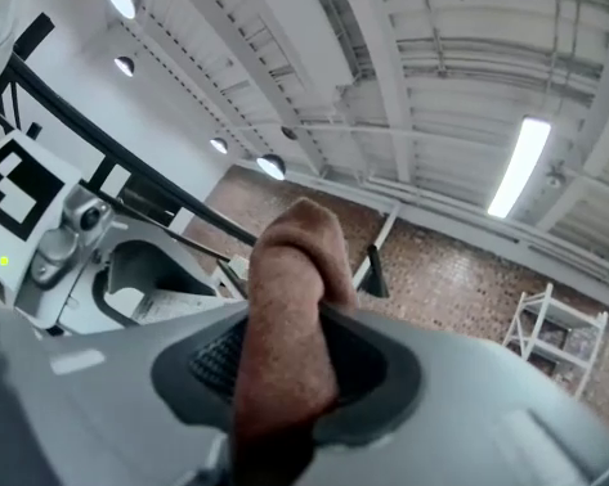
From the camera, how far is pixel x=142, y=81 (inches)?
113.7 inches
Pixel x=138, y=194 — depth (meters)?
4.422 meters
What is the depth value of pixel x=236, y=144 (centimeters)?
566.0 centimeters
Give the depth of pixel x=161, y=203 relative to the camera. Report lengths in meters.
5.055 meters
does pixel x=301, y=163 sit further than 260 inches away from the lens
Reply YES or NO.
NO
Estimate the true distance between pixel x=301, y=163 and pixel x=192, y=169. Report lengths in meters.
3.466 meters
